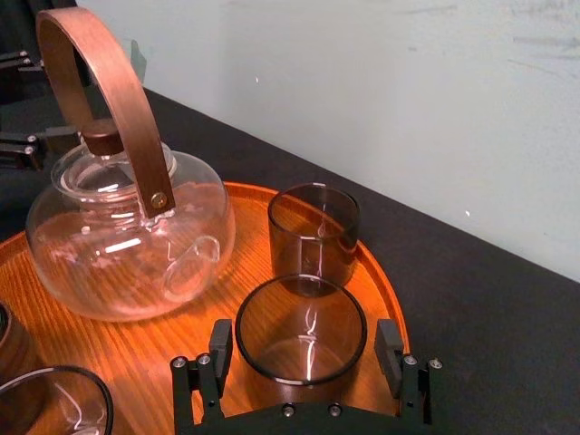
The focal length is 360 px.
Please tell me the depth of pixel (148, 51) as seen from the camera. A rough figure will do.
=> 65 cm
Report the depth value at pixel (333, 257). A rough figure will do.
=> 25 cm
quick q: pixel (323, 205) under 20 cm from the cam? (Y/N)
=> N
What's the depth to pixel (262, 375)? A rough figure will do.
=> 17 cm
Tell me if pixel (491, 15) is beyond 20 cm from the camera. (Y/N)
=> Y
